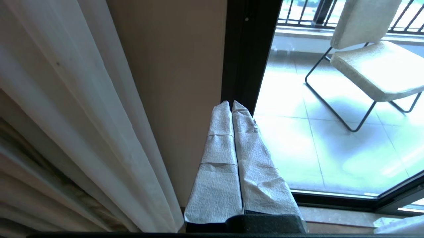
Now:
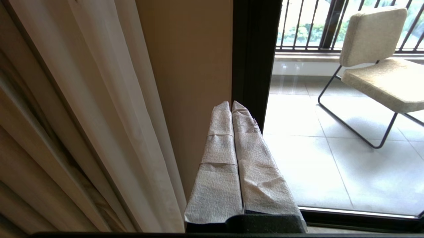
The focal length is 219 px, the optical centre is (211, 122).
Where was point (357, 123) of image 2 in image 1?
[339, 105]
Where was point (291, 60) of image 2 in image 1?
[283, 35]
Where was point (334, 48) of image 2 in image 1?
[328, 24]
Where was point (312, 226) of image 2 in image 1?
hidden
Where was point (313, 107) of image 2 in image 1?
[300, 87]
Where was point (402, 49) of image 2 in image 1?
[394, 28]
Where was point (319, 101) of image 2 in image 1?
[306, 81]
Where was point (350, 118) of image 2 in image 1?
[333, 100]
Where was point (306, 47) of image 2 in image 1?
[300, 21]
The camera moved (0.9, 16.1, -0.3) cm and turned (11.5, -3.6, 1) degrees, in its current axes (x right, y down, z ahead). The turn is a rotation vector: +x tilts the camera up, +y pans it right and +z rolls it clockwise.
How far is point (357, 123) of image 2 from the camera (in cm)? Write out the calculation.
Match in image 1: (339, 105)
Lens distortion: small
Corrected for the turn = (339, 105) rotated by (-11.5, 3.6, -1) degrees = (359, 147)
Shift in y = 147 - 123 = 24 px
Pixels from centre = 147 - 122 = 25 px
Depth = (focal length × move down - pixels from centre × move ahead) / shift = (219 × 16.1 - 25 × (-0.3)) / 24 = (3525.9 - (-7.5)) / 24 = 3533.4 / 24 = 147.2 cm
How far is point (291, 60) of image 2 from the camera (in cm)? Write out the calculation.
Match in image 1: (283, 35)
Lens distortion: small
Corrected for the turn = (283, 35) rotated by (-11.5, 3.6, -1) degrees = (293, 80)
Shift in y = 80 - 60 = 20 px
Pixels from centre = 80 - 122 = -42 px
Depth = (focal length × move down - pixels from centre × move ahead) / shift = (219 × 16.1 - (-42) × (-0.3)) / 20 = (3525.9 - 12.6) / 20 = 3513.3 / 20 = 175.7 cm
